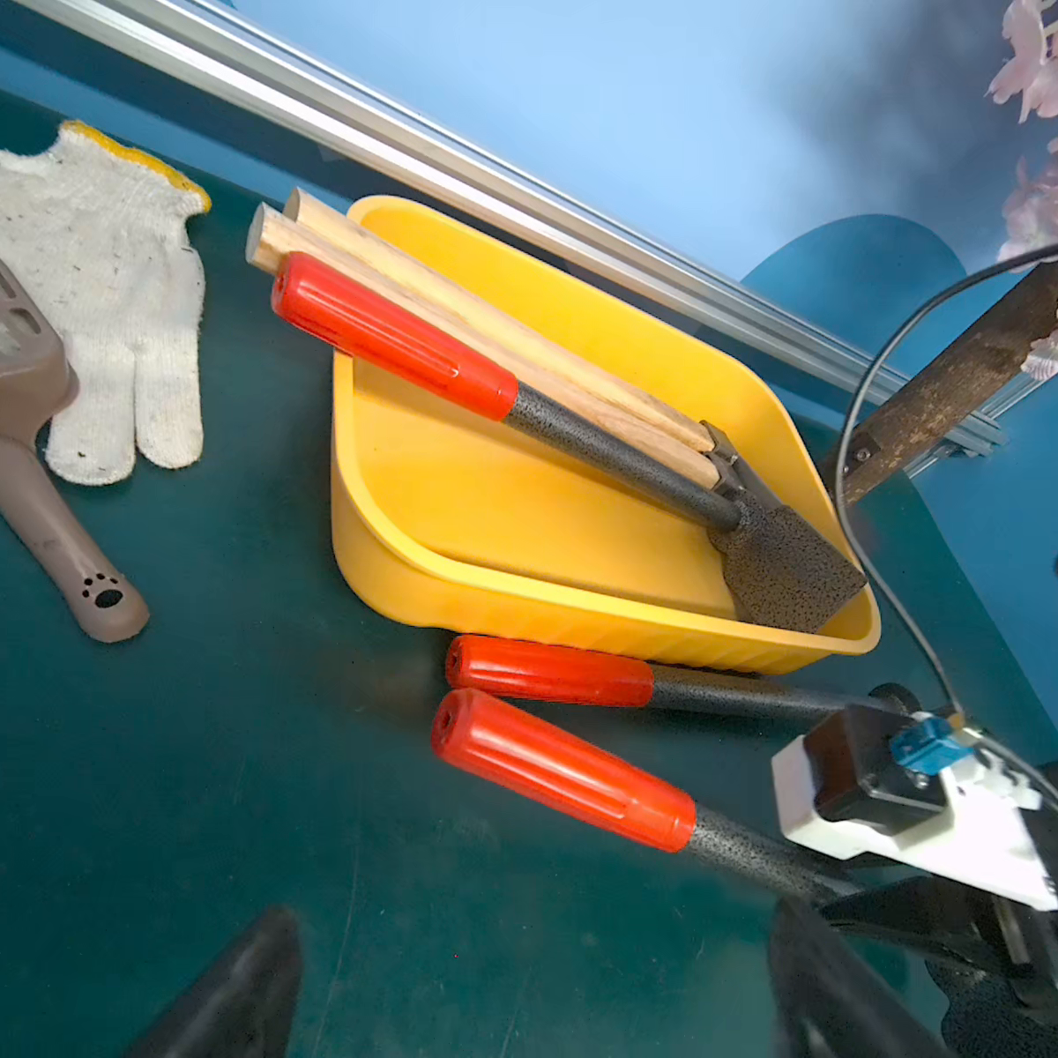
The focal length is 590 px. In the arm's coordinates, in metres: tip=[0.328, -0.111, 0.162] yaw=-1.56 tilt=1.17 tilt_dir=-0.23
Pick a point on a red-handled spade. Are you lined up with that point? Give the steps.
Red-handled spade: pixel (404, 346)
Where the gripper would land if lowered straight down: (316, 984)
Offset right in the picture ≈ -0.028 m (measured in the arm's xy plane; from this camera angle, the point appears right of the landing spot)
Offset up in the picture ≈ 0.205 m
Picture right, in the arm's axes = (cos(yaw), sin(yaw)) = (cos(-1.56), sin(-1.56)) = (0.011, -1.000)
Picture up, in the arm's axes = (-sin(yaw), cos(yaw)) = (1.000, 0.011)
Move = offset right * picture right + offset up * picture up = -0.028 * (0.011, -1.000) + 0.205 * (1.000, 0.011) = (0.205, 0.030) m
New position = tip + move = (0.328, -0.111) + (0.205, 0.030) = (0.533, -0.081) m
Length of the move = sqrt(0.205^2 + 0.030^2) = 0.207 m
Lined up (within 0.02 m)? 0.207 >= 0.02, so no
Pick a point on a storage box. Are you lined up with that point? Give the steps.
Storage box: pixel (523, 614)
Where the gripper would land if lowered straight down: (316, 984)
Offset right in the picture ≈ 0.053 m
Offset up in the picture ≈ 0.129 m
Picture right, in the arm's axes = (cos(yaw), sin(yaw)) = (cos(-1.56), sin(-1.56)) = (0.011, -1.000)
Picture up, in the arm's axes = (-sin(yaw), cos(yaw)) = (1.000, 0.011)
Move = offset right * picture right + offset up * picture up = 0.053 * (0.011, -1.000) + 0.129 * (1.000, 0.011) = (0.130, -0.052) m
New position = tip + move = (0.328, -0.111) + (0.130, -0.052) = (0.458, -0.163) m
Length of the move = sqrt(0.130^2 + (-0.052)^2) = 0.140 m
Lined up (within 0.02 m)? 0.140 >= 0.02, so no
